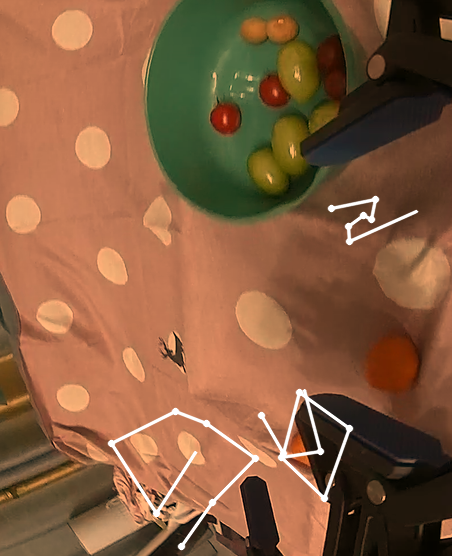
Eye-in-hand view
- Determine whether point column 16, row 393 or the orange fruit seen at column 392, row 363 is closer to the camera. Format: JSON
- {"answer": "orange fruit seen at column 392, row 363"}
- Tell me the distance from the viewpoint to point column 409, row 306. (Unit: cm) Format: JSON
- {"answer_cm": 24.3}
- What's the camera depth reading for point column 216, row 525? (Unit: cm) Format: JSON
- {"answer_cm": 141.5}
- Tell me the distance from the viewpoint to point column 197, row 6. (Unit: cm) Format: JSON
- {"answer_cm": 23.5}
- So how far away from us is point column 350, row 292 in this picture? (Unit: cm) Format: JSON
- {"answer_cm": 28.7}
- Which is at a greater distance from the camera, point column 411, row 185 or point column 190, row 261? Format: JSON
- {"answer": "point column 190, row 261"}
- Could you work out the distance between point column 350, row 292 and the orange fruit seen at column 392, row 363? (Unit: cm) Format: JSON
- {"answer_cm": 7.5}
